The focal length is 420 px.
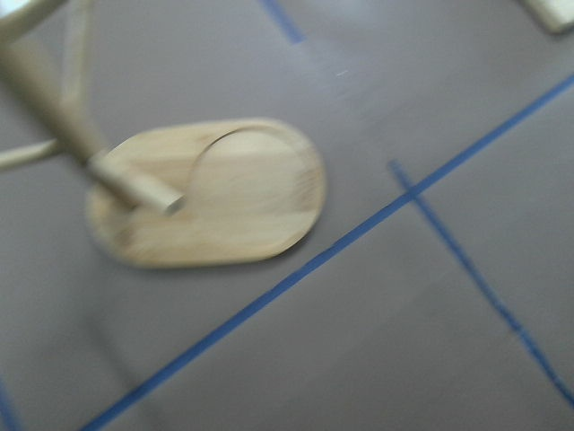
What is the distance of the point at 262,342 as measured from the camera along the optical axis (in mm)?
363

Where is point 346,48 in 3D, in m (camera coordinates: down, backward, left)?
(-0.187, -0.460, -0.065)

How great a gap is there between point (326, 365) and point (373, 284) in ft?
0.276

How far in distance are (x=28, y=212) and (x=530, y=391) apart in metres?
0.477

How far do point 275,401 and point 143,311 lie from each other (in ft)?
0.449

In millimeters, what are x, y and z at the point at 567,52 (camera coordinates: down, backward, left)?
(-192, -482, -326)

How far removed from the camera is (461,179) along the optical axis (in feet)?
1.394

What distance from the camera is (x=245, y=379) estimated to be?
353 mm

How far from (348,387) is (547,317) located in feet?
0.664

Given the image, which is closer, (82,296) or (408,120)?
(82,296)

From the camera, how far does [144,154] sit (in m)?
0.396

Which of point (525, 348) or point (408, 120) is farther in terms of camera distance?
point (408, 120)

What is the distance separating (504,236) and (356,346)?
0.184 m

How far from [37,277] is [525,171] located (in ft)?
1.571

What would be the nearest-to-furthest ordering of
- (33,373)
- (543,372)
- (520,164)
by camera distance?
1. (33,373)
2. (543,372)
3. (520,164)

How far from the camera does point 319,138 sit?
425mm

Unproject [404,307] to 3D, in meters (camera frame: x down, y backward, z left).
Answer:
(0.082, -0.382, -0.107)

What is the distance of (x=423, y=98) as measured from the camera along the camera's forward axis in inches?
17.69

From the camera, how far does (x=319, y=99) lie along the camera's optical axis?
43.8 centimetres

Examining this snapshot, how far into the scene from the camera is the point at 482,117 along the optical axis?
44.8cm

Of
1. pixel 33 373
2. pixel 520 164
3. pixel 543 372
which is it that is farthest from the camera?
pixel 520 164

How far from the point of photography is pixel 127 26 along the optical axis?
443 millimetres

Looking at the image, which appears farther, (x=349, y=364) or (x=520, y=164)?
(x=520, y=164)
